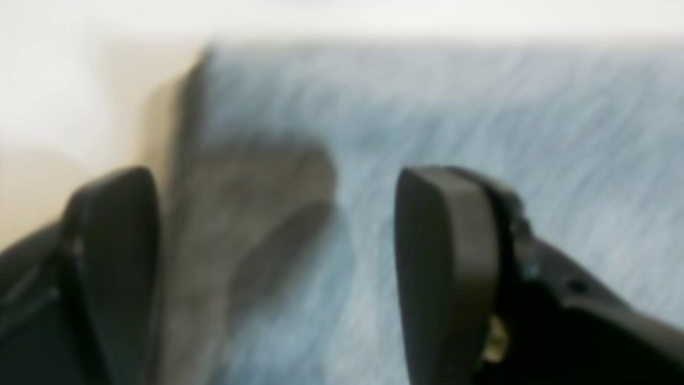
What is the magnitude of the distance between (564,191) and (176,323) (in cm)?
11.2

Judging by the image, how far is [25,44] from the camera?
0.414ft

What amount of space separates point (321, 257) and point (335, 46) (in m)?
0.056

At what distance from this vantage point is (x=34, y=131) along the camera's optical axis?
0.405 feet

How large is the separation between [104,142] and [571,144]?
0.127 m

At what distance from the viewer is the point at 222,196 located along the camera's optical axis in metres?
0.133

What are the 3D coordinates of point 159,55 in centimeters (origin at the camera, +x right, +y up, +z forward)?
(-4.5, 3.4, 13.5)

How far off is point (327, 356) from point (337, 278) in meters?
0.019

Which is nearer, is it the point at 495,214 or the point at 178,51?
the point at 495,214

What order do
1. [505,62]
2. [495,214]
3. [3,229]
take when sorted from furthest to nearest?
[505,62] > [3,229] > [495,214]

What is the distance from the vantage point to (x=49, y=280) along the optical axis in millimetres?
74

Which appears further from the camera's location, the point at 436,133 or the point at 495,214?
the point at 436,133

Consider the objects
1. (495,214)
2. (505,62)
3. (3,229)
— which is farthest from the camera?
(505,62)

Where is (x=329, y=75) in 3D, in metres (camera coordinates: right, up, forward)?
(-0.004, 0.030, 0.146)

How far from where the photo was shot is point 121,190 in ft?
0.303

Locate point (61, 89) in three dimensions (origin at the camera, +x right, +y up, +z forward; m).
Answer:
(-0.067, 0.024, 0.127)

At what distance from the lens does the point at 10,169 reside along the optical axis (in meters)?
0.120

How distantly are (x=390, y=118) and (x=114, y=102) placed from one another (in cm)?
7.0

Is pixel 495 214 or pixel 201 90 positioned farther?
pixel 201 90

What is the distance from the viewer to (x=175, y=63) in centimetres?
13.6

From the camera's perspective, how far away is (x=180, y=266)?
0.127 meters

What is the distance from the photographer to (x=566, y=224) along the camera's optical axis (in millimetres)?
161
